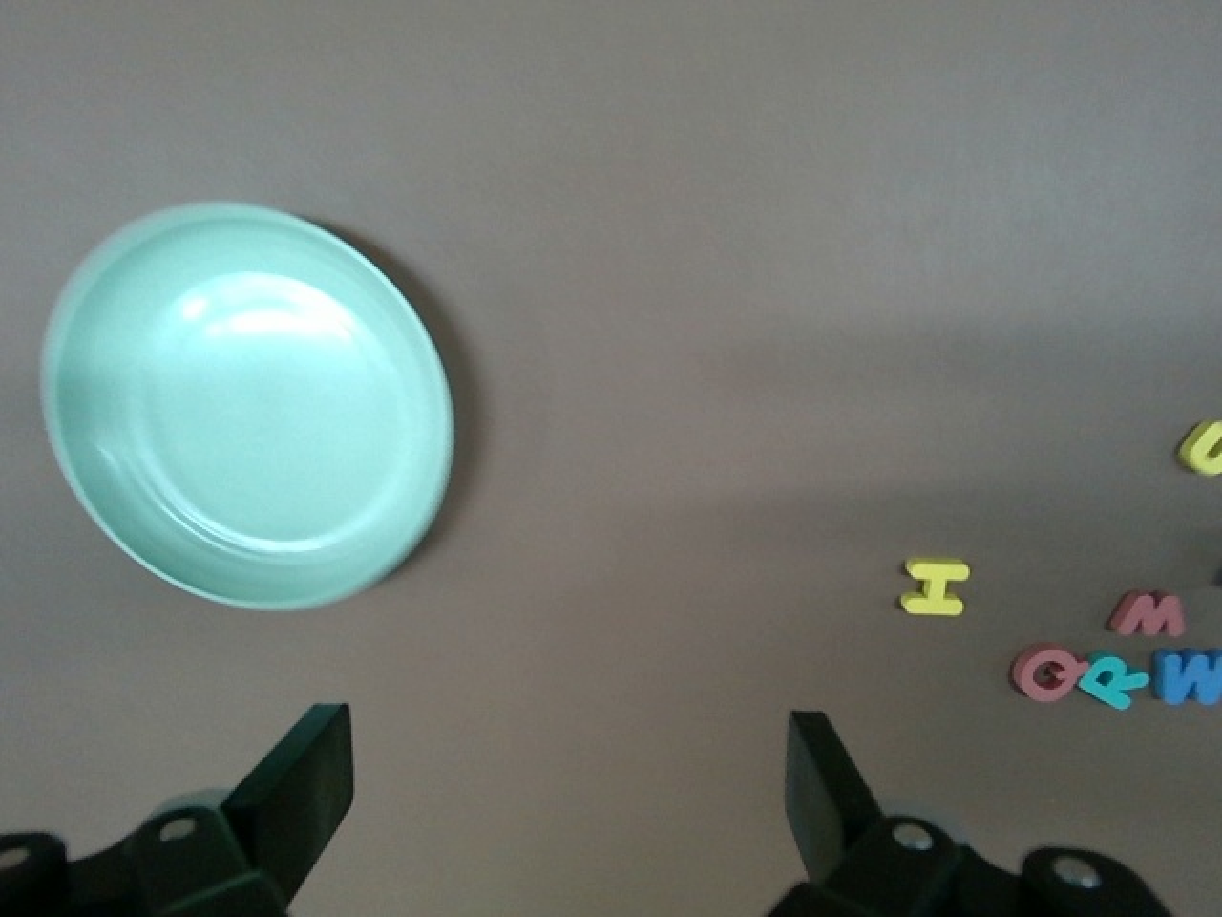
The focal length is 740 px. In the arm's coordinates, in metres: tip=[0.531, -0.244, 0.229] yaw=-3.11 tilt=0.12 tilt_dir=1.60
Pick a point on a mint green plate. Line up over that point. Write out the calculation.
Mint green plate: at (249, 409)
Where the gripper would land: (597, 494)
Error right in the picture ≈ -0.179 m
Error up in the picture ≈ 0.050 m
Picture right, in the arm's axes = (cos(yaw), sin(yaw)) = (cos(-3.11), sin(-3.11)) = (-1.000, -0.032)
Picture up, in the arm's axes = (-sin(yaw), cos(yaw)) = (0.032, -1.000)
Move = error right × picture right + error up × picture up = -0.179 × (-1.000, -0.032) + 0.050 × (0.032, -1.000) = (0.181, -0.044) m
Target = tip + move = (0.531, -0.244) + (0.181, -0.044) = (0.712, -0.288) m
Distance to move = √(0.181² + (-0.044)²) = 0.186 m
Lined up before moving (within 0.02 m)? 0.186 ≥ 0.02, so no
